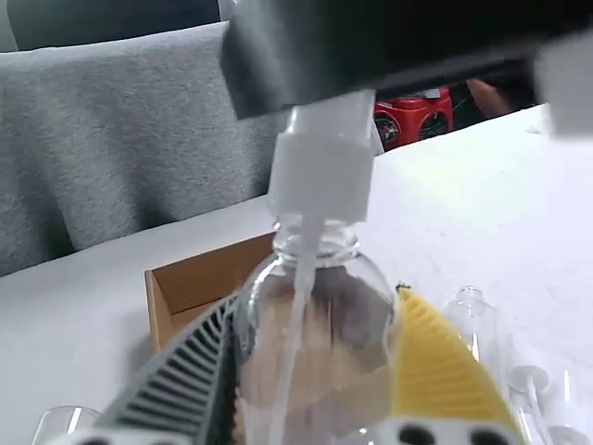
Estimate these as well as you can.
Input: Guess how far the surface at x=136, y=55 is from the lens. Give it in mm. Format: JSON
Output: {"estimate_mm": 369}
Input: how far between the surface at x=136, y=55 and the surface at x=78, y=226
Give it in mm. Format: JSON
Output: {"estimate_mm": 182}
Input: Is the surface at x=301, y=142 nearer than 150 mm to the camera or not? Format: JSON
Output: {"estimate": true}
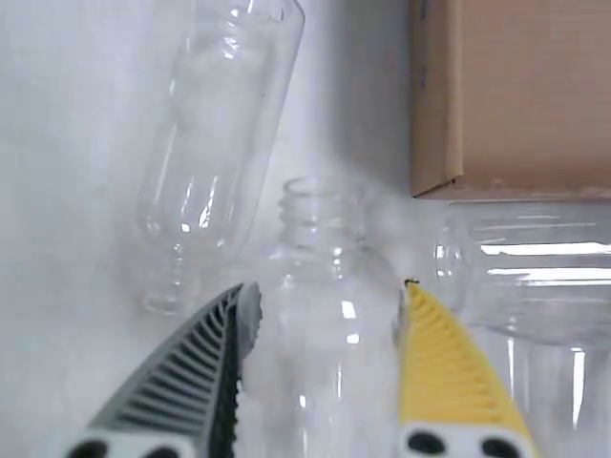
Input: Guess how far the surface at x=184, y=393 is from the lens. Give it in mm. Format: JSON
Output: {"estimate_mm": 86}
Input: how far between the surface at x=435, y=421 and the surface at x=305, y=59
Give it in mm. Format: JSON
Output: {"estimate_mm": 154}
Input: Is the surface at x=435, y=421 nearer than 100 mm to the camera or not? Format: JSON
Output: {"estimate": true}
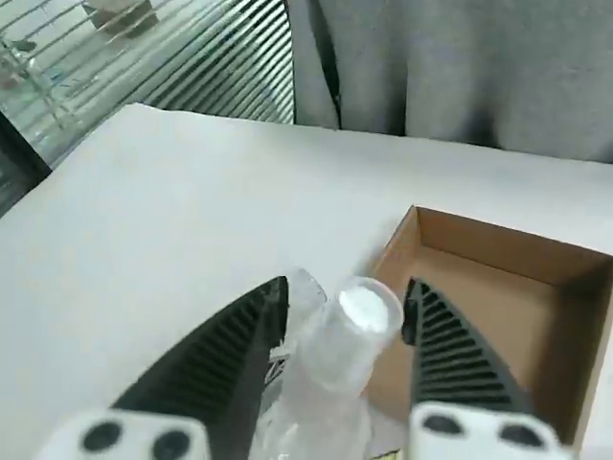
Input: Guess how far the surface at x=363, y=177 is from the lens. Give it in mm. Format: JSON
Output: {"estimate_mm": 467}
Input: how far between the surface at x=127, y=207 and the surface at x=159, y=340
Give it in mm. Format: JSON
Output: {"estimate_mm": 205}
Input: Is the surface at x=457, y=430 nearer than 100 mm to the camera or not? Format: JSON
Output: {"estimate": true}
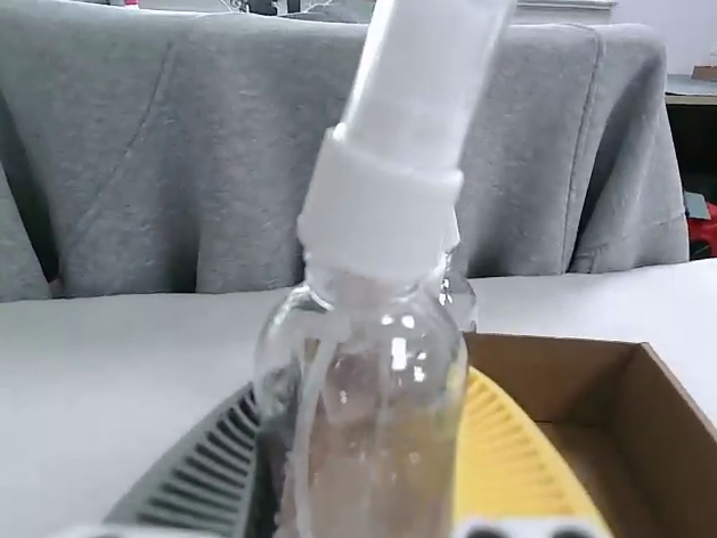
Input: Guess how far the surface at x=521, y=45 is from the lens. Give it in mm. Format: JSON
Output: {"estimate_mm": 317}
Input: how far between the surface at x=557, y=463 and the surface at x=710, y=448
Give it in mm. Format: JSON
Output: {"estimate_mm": 127}
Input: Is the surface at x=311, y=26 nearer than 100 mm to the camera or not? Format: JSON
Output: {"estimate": false}
